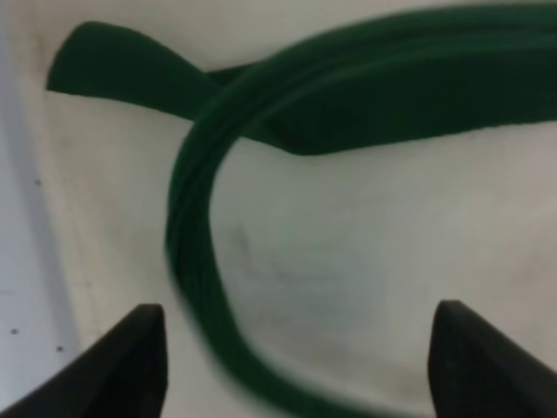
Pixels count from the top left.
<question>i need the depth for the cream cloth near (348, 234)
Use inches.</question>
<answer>Approximately 10.2 inches</answer>
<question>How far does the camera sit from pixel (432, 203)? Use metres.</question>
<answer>Approximately 0.255 metres</answer>
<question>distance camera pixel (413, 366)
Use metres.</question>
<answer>Approximately 0.279 metres</answer>
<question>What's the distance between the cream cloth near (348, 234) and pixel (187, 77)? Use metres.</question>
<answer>Approximately 0.106 metres</answer>
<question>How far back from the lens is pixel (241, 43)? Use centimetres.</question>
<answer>Approximately 24.3 centimetres</answer>
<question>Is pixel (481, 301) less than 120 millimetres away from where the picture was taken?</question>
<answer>No</answer>
